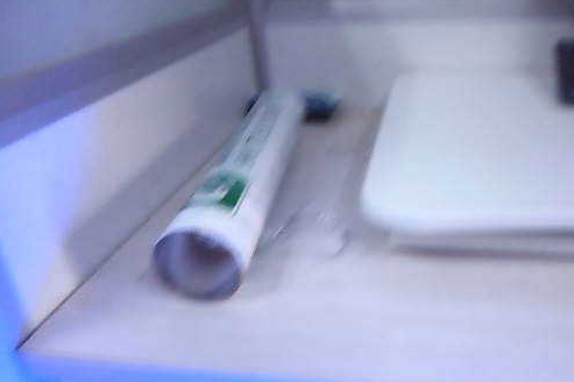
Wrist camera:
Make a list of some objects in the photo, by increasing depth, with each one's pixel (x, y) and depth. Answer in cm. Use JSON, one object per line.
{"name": "white cardboard tube", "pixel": [206, 250], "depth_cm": 42.0}
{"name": "clear plastic object", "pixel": [311, 231], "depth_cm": 51.3}
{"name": "dark blue object", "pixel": [320, 106], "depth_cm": 80.9}

